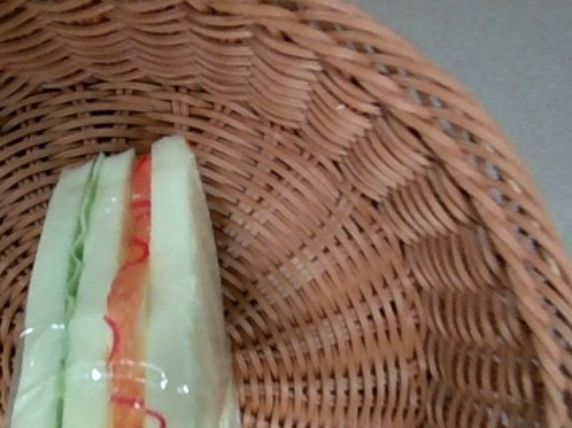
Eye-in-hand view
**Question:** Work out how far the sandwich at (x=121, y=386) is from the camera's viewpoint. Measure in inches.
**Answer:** Roughly 5.8 in from the viewpoint.

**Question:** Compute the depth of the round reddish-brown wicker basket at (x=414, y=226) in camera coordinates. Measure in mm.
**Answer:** I'd say 206 mm.

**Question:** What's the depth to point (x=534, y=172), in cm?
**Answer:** I'd say 23.0 cm.

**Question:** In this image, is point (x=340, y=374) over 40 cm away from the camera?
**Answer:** no

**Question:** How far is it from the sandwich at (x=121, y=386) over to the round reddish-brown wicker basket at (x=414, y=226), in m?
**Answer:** About 0.107 m, straight-line.

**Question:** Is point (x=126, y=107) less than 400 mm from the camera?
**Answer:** yes

